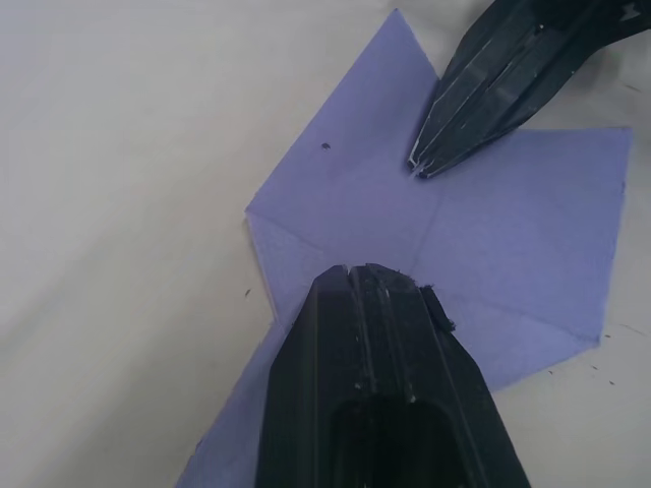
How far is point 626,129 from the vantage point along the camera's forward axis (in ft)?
0.409

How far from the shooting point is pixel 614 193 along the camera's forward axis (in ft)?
0.375

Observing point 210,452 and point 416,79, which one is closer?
point 210,452

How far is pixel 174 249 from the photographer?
0.339 feet

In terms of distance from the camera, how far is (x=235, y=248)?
104mm

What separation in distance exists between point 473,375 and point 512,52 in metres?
0.089

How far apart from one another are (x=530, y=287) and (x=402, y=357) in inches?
2.22

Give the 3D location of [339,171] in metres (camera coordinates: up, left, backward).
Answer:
(0.020, -0.004, -0.112)

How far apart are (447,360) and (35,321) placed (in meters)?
0.094

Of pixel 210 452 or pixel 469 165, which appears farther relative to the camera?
pixel 469 165

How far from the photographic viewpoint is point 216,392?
0.284 feet

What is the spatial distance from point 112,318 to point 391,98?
9.9cm

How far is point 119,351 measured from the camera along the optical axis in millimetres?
92

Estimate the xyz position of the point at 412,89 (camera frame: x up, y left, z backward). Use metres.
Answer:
(0.048, -0.027, -0.125)

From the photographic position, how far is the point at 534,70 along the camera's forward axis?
0.107 metres

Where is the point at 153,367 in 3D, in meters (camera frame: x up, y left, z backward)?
(-0.028, 0.039, -0.090)

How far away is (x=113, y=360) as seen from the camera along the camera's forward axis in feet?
0.298

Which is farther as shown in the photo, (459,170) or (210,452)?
(459,170)

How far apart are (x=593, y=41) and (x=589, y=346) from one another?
8.1cm

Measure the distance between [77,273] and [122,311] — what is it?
17mm

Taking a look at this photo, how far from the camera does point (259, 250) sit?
0.337ft
